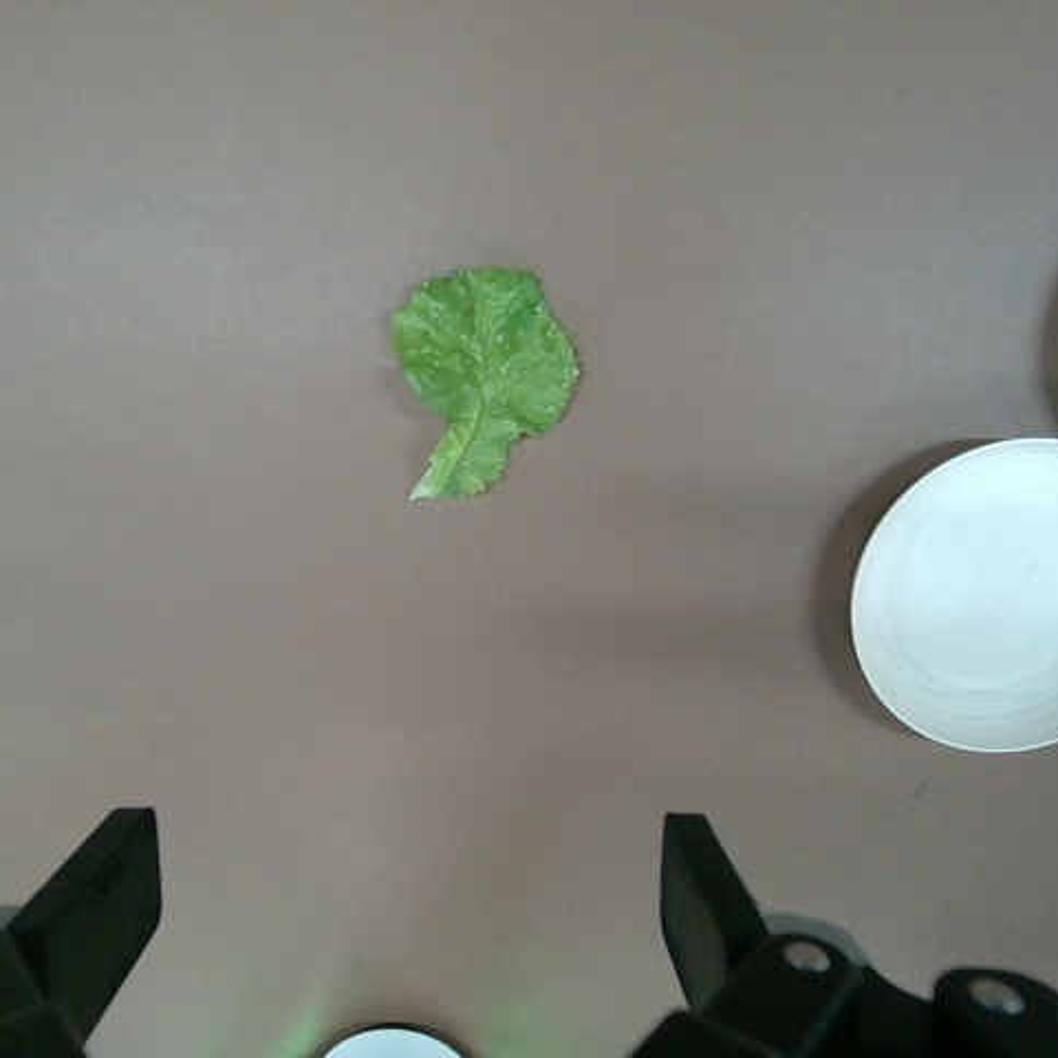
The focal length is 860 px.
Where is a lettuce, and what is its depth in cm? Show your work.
Location: (488, 362)
Opposite edges: (475, 270), (500, 478)
Size in pixels = sqrt((500 - 475)**2 + (478 - 270)**2) = 209 px
True size ~ 14.2 cm
Distance = focal length * true size / size in pixels = 860 * 14.2 / 209 = 58.4 cm
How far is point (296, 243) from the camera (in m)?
0.58
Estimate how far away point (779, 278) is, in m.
0.57
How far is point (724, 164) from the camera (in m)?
0.56
